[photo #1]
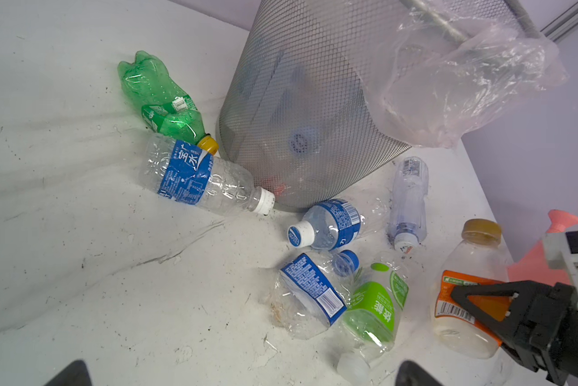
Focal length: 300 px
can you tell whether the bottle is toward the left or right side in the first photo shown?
left

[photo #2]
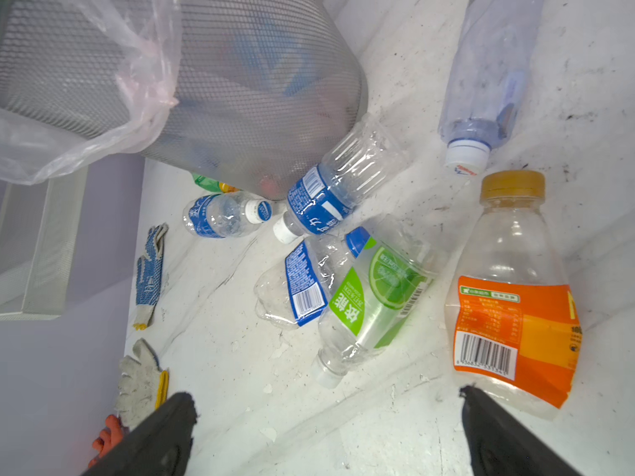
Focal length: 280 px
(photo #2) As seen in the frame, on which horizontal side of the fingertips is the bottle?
right

